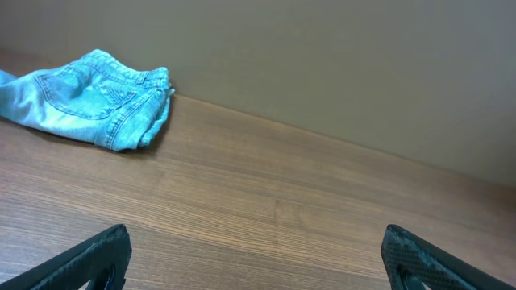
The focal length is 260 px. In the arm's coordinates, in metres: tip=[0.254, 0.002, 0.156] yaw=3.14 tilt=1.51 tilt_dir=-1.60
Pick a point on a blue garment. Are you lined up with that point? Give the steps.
Blue garment: at (95, 101)
Going straight down, the gripper lands: below the image
Offset right in the image ~ -0.231 m
Offset up in the image ~ 0.336 m
Image right, in the arm's axes = (cos(yaw), sin(yaw)) = (cos(3.14), sin(3.14)) = (-1.000, 0.002)
Image up, in the arm's axes = (-sin(yaw), cos(yaw)) = (-0.002, -1.000)
Move = offset right * image right + offset up * image up = -0.231 * (-1.000, 0.002) + 0.336 * (-0.002, -1.000) = (0.230, -0.336) m
Target = tip + move = (0.254, 0.002) + (0.230, -0.336) = (0.484, -0.334) m
Distance to move = sqrt(0.230**2 + (-0.336)**2) = 0.407 m
Lined up (within 0.02 m)? 0.407 >= 0.02, so no
